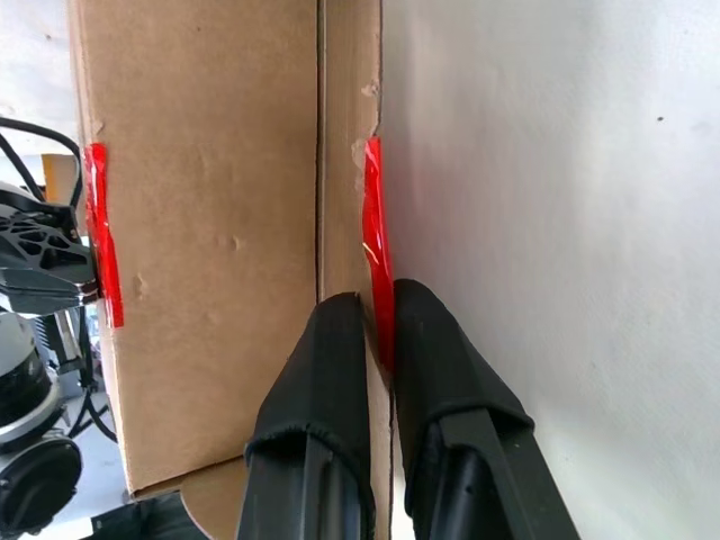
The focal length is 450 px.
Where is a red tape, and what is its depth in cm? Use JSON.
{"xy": [376, 244], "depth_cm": 7.8}
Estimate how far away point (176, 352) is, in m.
0.134
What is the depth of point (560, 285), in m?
0.101
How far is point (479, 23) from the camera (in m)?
0.112
